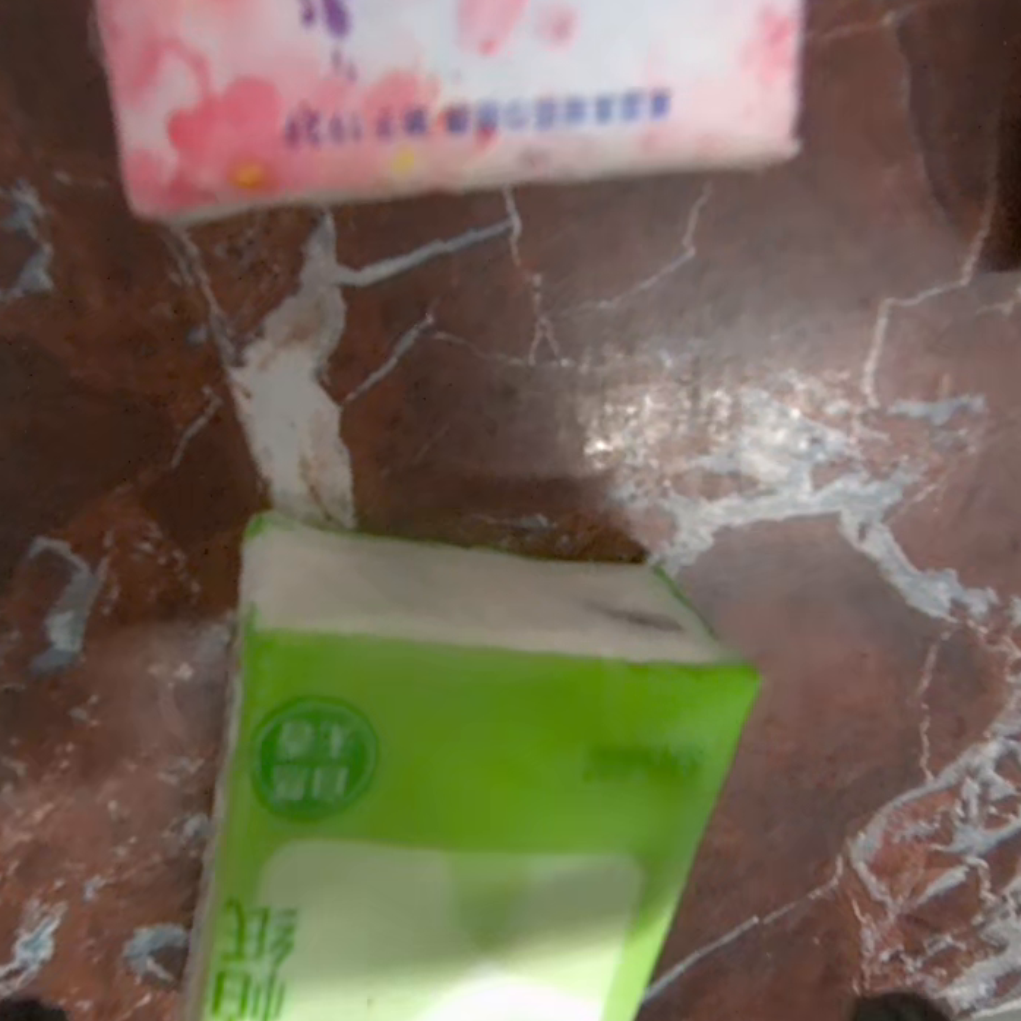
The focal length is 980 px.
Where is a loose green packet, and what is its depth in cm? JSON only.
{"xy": [422, 835], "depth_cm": 9.6}
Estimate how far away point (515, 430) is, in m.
0.113
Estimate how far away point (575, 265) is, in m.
0.106
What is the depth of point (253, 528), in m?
0.106
